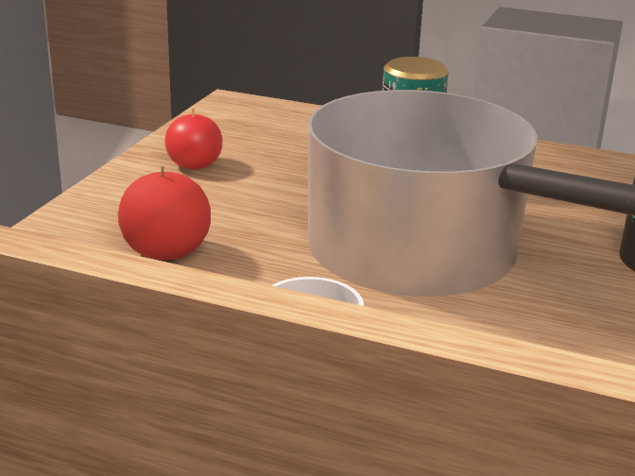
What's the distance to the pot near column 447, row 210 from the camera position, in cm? Estimated at 78.2 cm.
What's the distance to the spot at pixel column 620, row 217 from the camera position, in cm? Estimated at 96.8 cm.
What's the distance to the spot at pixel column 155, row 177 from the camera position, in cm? Estimated at 83.9 cm.
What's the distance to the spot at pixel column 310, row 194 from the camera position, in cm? Estimated at 86.0 cm.
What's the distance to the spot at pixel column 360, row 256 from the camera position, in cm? Estimated at 82.0 cm.
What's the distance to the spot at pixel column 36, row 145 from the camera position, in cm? Estimated at 226.3 cm.
